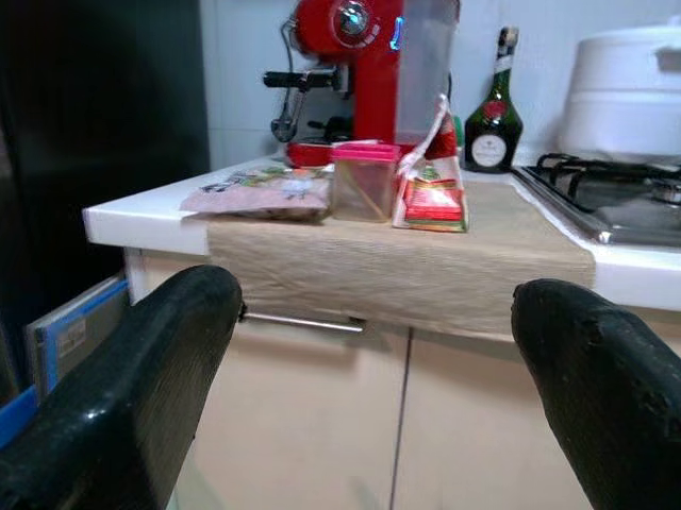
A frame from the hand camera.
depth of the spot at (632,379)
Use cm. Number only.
6.3
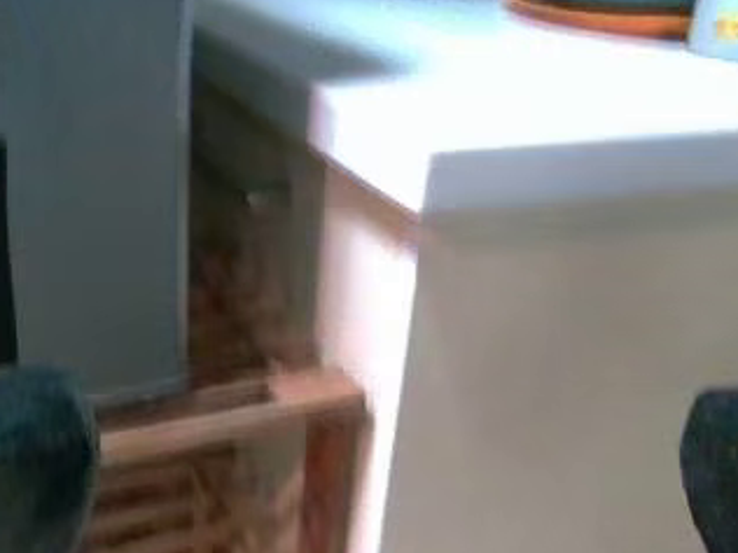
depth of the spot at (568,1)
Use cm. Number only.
86.2
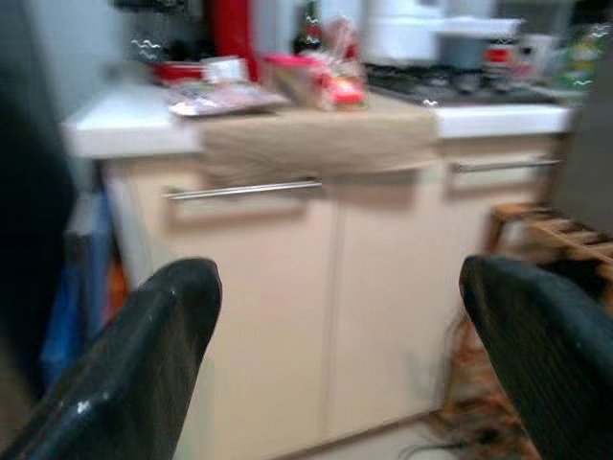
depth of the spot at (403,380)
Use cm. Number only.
86.2
